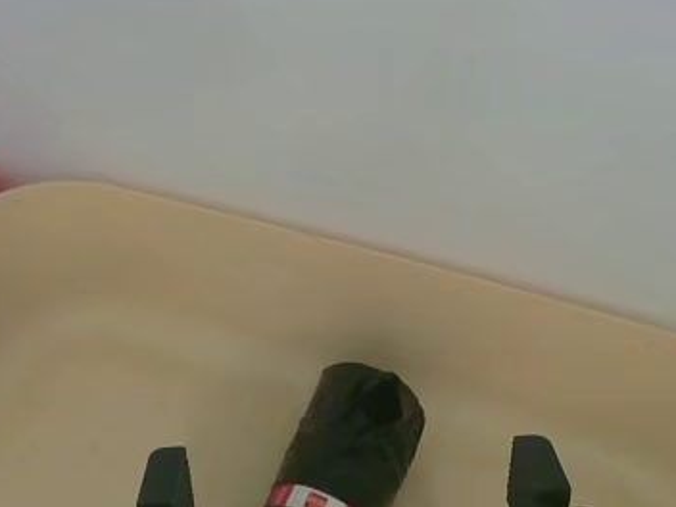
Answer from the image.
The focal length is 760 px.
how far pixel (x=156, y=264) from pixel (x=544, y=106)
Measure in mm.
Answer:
188 mm.
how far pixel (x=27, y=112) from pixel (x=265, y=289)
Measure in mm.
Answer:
132 mm.
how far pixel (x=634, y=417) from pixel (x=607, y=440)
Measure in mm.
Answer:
21 mm.
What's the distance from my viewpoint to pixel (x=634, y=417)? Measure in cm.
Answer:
32.6 cm.
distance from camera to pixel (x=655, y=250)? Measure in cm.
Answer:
28.0 cm.
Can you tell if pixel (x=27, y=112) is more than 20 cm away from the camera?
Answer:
Yes.
